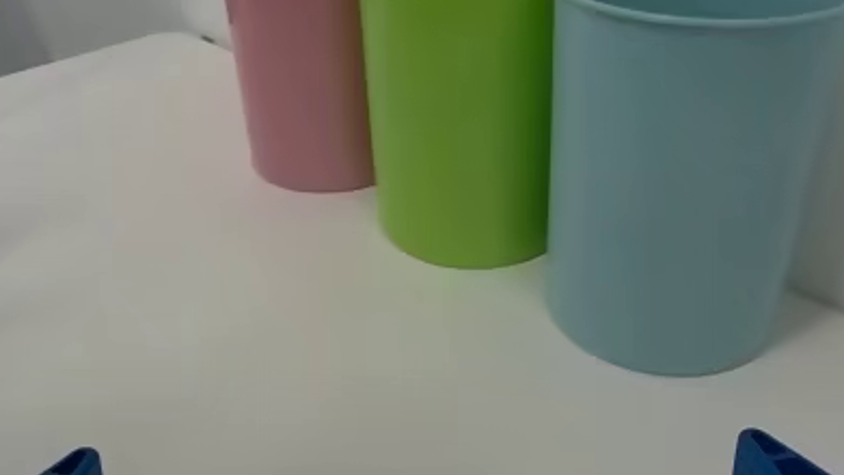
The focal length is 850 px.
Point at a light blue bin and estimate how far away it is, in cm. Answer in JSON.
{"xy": [687, 124], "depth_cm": 42.8}
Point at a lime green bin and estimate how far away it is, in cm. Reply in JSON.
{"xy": [456, 37], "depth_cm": 52.1}
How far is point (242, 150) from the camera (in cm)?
79.3
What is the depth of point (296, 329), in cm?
56.0
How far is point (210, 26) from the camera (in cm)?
103.8
